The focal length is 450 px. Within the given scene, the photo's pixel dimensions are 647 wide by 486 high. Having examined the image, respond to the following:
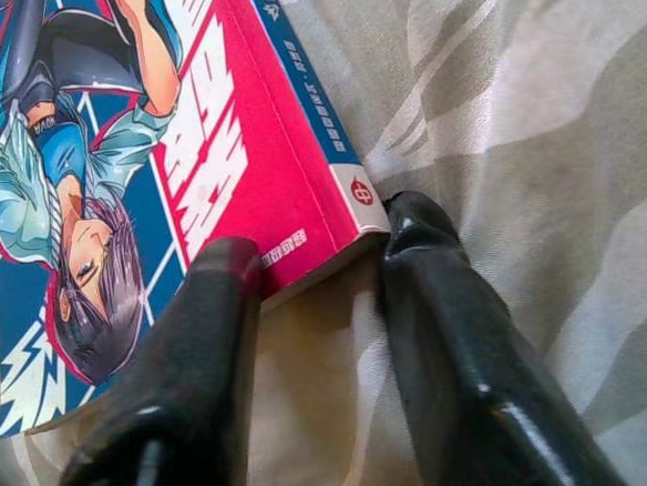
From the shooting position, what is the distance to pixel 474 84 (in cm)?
8.3

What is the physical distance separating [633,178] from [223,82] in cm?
8.7

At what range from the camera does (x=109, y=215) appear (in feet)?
0.43

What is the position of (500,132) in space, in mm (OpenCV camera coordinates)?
(32, -20, 81)

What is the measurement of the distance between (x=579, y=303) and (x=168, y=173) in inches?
3.92

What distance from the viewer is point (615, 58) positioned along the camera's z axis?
71 millimetres

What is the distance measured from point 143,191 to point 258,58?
0.05 meters

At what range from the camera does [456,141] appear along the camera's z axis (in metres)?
0.09

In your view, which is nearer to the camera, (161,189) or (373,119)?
(373,119)

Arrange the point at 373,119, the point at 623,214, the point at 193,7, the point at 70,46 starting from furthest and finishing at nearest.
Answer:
the point at 70,46 > the point at 193,7 > the point at 373,119 > the point at 623,214

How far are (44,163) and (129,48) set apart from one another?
55 mm

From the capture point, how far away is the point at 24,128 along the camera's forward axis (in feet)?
0.53

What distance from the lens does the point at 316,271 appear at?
9.1 cm

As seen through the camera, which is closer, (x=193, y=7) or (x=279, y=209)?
(x=279, y=209)

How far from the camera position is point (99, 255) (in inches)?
5.23

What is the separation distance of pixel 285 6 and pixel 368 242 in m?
0.06

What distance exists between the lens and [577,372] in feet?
0.25

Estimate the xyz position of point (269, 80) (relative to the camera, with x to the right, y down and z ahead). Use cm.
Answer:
(-1.2, -3.6, 9.7)

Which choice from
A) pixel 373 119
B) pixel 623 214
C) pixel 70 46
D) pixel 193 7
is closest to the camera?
pixel 623 214

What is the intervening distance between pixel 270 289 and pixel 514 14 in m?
0.07

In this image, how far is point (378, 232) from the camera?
0.09 m

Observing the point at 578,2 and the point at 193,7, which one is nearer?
the point at 578,2

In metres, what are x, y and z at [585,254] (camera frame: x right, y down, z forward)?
(0.044, 0.002, 0.075)
